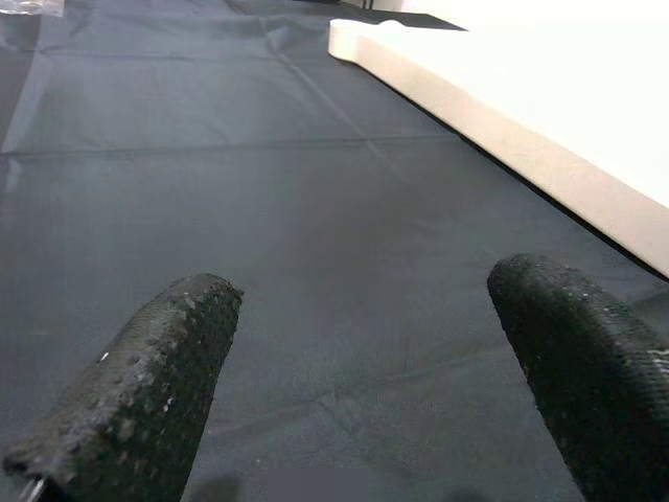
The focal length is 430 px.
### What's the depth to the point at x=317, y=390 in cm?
Approx. 17 cm.

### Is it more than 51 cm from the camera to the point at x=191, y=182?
No.

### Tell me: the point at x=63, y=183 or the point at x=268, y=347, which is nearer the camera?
The point at x=268, y=347.

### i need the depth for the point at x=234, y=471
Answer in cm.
Approx. 14 cm.

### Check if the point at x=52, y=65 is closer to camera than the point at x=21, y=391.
No.

